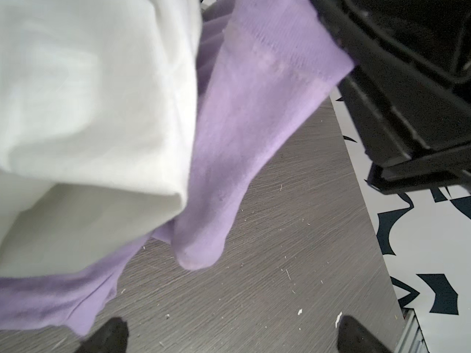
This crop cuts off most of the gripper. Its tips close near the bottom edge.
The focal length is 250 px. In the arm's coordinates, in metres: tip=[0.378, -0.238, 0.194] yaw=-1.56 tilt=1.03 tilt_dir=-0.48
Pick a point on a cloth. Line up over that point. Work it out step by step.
Cloth: at (272, 63)
Spot straight below the gripper: (104, 316)
Error right in the picture ~ -0.004 m
Error up in the picture ~ 0.096 m
Picture right, in the arm's axes = (cos(yaw), sin(yaw)) = (cos(-1.56), sin(-1.56)) = (0.011, -1.000)
Picture up, in the arm's axes = (-sin(yaw), cos(yaw)) = (1.000, 0.011)
Move = error right * picture right + error up * picture up = -0.004 * (0.011, -1.000) + 0.096 * (1.000, 0.011) = (0.096, 0.005) m
Target = tip + move = (0.378, -0.238) + (0.096, 0.005) = (0.474, -0.233) m
Distance to move = sqrt(0.096**2 + 0.005**2) = 0.096 m
Lined up before moving (within 0.02 m)? 0.096 >= 0.02, so no
